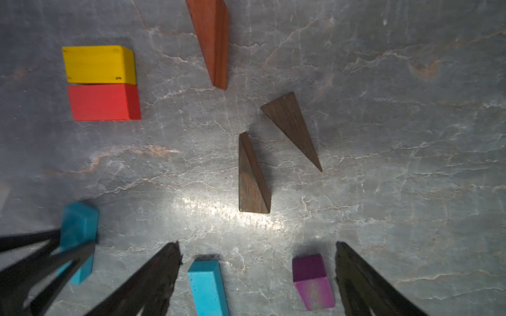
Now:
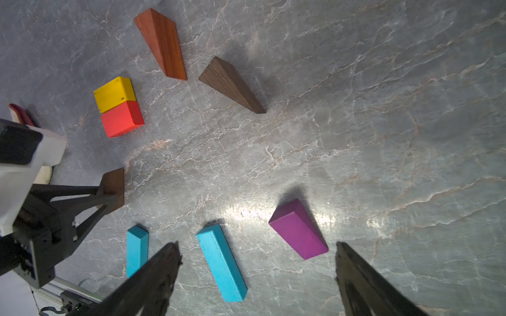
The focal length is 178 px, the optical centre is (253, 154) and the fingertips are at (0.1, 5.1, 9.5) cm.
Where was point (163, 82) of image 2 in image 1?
[188, 79]
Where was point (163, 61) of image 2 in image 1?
[214, 65]
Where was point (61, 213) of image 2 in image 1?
out of view
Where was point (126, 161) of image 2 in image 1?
[93, 156]
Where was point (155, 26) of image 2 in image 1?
[216, 16]
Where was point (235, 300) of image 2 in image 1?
out of view
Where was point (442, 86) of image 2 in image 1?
[477, 193]
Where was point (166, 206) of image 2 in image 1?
[146, 227]
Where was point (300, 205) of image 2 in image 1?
[321, 261]
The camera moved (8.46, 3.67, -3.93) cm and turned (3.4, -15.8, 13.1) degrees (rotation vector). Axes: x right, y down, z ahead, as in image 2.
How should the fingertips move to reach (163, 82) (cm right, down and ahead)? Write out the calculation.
Match in image 1: (188, 79)
Lens distortion: small
With the camera's turn undone = (188, 79) rotated by (-3.4, 15.8, -13.1) degrees = (228, 105)
Parallax in x = 228 - 163 = 65 px
Pixels from centre = 228 - 253 = -25 px
Depth = (focal length * move right - pixels from centre * move ahead) / parallax = (178 * 8.46 - (-25) * (-3.93)) / 65 = (1505.88 - 98.25) / 65 = 1407.63 / 65 = 21.7 cm
Right of the camera ~ -11.0 cm
Down from the camera ~ -8.2 cm
From the fingertips = (right, down, depth) - fingertips = (-11.0, -8.2, 21.7) - (0.1, 5.1, 9.5) = (-11.1, -13.3, 12.2) cm
If I closed now, would that point be between the fingertips? no
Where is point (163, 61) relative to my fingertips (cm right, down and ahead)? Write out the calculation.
Match in image 1: (214, 65)
Lens distortion: small
With the camera's turn undone = (214, 65) rotated by (-3.4, 15.8, -13.1) degrees = (247, 86)
Parallax in x = 247 - 163 = 84 px
Pixels from centre = 247 - 253 = -6 px
Depth = (focal length * move right - pixels from centre * move ahead) / parallax = (178 * 8.46 - (-6) * (-3.93)) / 84 = (1505.88 - 23.58) / 84 = 1482.3 / 84 = 17.6 cm
Right of the camera ~ -8.9 cm
Down from the camera ~ -8.6 cm
From the fingertips = (right, down, depth) - fingertips = (-8.9, -8.6, 17.6) - (0.1, 5.1, 9.5) = (-9.0, -13.7, 8.1) cm
If I closed now, would that point be between the fingertips? no
